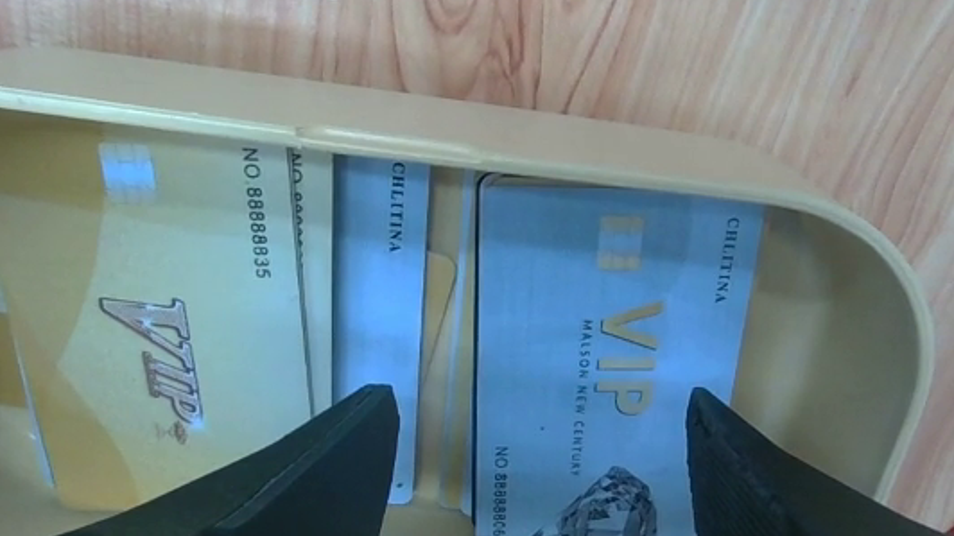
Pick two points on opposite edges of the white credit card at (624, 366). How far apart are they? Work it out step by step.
True span ≈ 5.4 cm
Endpoints: (477, 361), (733, 370)
Apparent span = sqrt((733 - 477)^2 + (370 - 361)^2) = 256 px
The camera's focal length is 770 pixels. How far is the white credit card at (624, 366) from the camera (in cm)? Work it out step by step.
Distance from the camera = focal length * true span / apparent span = 770 * 5.4 / 256 = 16.2 cm
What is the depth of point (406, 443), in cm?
17.1
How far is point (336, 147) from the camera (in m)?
0.11
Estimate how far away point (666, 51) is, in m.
0.15
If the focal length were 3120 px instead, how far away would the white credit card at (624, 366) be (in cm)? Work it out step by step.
Distance from the camera = focal length * true span / apparent span = 3120 * 5.4 / 256 = 65.8 cm
